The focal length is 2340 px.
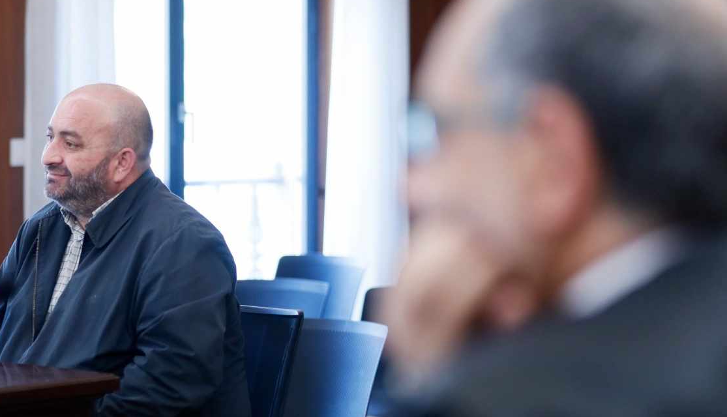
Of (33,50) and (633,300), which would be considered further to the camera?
(33,50)

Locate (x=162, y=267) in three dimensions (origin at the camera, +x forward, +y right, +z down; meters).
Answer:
(5.21, -0.45, 0.13)

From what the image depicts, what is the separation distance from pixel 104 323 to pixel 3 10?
6.65m

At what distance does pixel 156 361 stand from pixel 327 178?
27.1 ft

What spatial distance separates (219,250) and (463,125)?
4.06 metres

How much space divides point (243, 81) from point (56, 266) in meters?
7.62

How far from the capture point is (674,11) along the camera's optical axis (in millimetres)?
1221

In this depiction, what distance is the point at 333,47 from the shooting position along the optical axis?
13.1 meters

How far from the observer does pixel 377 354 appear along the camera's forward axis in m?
5.36

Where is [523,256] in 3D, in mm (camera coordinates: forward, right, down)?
(1268, 87, 26)

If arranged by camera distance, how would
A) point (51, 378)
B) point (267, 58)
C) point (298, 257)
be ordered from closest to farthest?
point (51, 378) < point (298, 257) < point (267, 58)

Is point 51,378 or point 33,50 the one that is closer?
point 51,378

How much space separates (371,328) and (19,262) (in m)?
1.00

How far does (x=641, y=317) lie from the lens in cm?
116

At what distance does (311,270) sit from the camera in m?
8.99

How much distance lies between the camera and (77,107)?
592 cm

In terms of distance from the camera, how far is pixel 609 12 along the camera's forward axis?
122cm

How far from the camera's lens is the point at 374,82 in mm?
13073

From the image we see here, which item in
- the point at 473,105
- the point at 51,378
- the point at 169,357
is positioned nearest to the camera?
the point at 473,105

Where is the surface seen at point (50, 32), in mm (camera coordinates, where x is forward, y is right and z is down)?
(11387, -1529, -859)

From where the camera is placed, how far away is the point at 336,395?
5.51 metres

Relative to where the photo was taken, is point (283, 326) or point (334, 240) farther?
point (334, 240)

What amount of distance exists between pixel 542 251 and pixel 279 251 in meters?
12.4
